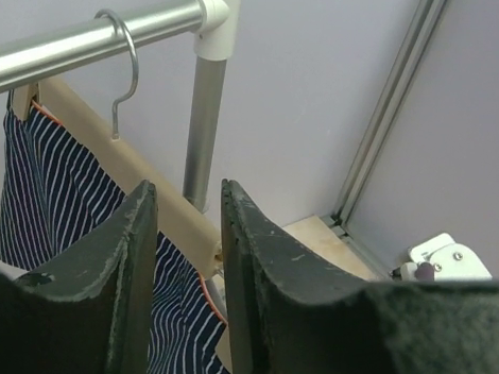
Is the striped cloth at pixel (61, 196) at a distance of less than 12 cm from the tips of the gripper fingers? Write 1 for yes and 0 for no. 0
